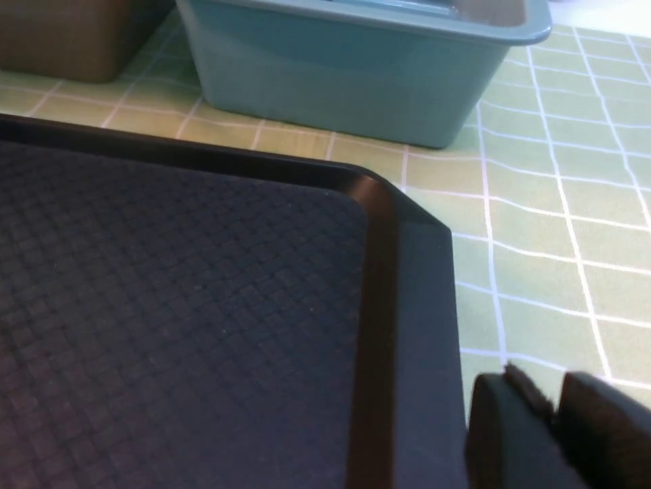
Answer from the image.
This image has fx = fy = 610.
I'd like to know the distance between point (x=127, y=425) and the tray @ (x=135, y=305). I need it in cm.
5.9

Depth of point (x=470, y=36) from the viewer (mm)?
296

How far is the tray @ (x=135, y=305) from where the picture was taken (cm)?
26.4

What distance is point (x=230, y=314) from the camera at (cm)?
26.2

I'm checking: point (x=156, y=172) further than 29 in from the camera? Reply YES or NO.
NO

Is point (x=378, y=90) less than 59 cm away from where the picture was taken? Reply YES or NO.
YES

